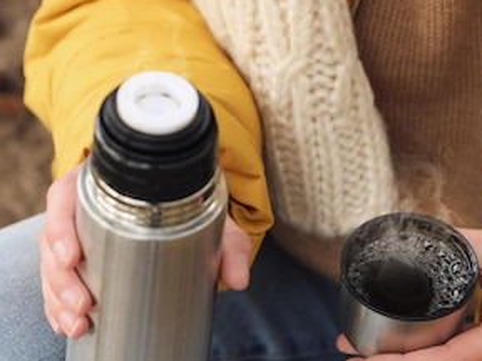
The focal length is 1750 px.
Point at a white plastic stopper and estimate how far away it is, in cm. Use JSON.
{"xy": [158, 102], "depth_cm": 81.2}
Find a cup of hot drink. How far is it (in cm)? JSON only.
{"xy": [404, 283], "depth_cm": 99.3}
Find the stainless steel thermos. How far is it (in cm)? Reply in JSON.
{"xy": [146, 259], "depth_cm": 87.1}
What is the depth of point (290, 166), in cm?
107.2
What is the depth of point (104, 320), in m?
0.930
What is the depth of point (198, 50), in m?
1.040
